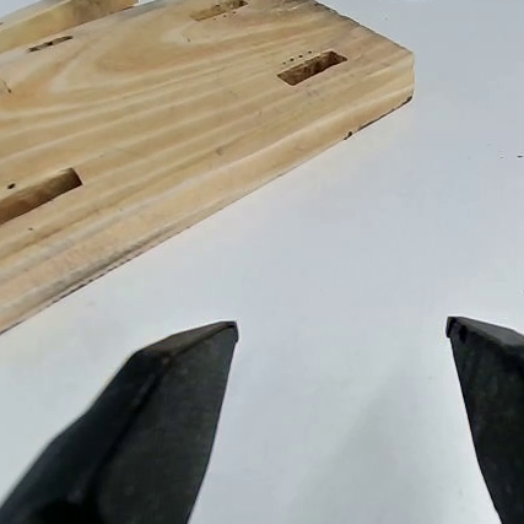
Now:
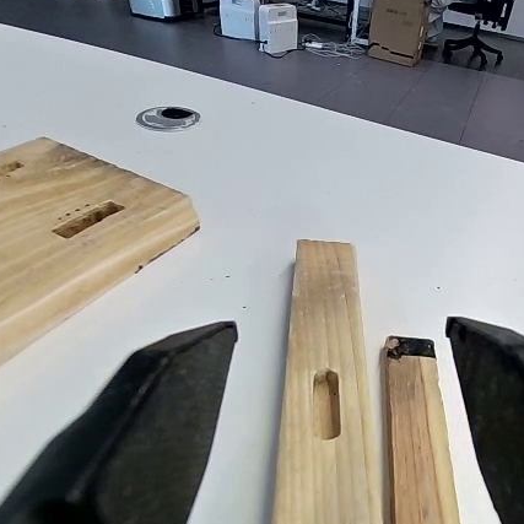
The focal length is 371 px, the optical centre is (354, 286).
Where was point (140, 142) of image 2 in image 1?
[384, 9]
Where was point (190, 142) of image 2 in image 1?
[438, 8]
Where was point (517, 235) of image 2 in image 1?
out of view
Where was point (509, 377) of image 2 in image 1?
on the gripper
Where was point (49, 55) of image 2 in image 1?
out of view
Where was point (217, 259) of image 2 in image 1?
[500, 136]
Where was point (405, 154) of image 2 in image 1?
out of view
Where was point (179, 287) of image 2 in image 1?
[462, 164]
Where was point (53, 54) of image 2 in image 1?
out of view
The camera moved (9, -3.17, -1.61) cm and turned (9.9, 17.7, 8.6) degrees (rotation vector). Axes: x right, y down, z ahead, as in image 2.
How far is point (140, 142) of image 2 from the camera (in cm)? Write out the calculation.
Match in image 1: (384, 9)
Lens distortion: small
Without the rotation = (384, 9) rotated by (-9.9, -17.7, -8.6) degrees = (236, 97)
Parallax in x = 236 - 140 = 96 px
Pixels from centre = 236 - 354 = -118 px
Depth = (focal length · move right - pixels from centre · move ahead) / parallax = (371 · 9 - (-118) · (-1.61)) / 96 = (3339 - 189.98) / 96 = 3149.02 / 96 = 32.8 cm
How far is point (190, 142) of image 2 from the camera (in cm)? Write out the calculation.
Match in image 1: (438, 8)
Lens distortion: small
Without the rotation = (438, 8) rotated by (-9.9, -17.7, -8.6) degrees = (286, 98)
Parallax in x = 286 - 190 = 96 px
Pixels from centre = 286 - 354 = -68 px
Depth = (focal length · move right - pixels from centre · move ahead) / parallax = (371 · 9 - (-68) · (-1.61)) / 96 = (3339 - 109.48) / 96 = 3229.52 / 96 = 33.6 cm
